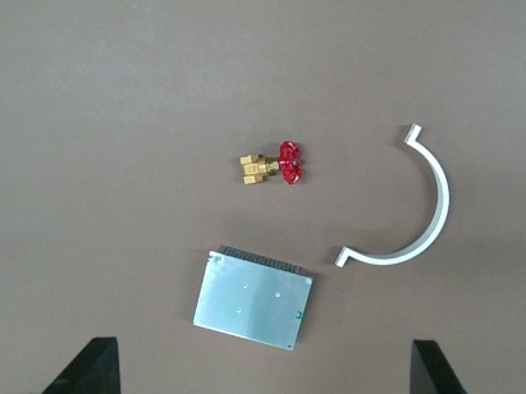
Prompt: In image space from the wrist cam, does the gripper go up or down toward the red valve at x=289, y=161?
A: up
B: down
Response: A

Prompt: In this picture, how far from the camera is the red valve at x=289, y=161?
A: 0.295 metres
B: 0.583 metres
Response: B

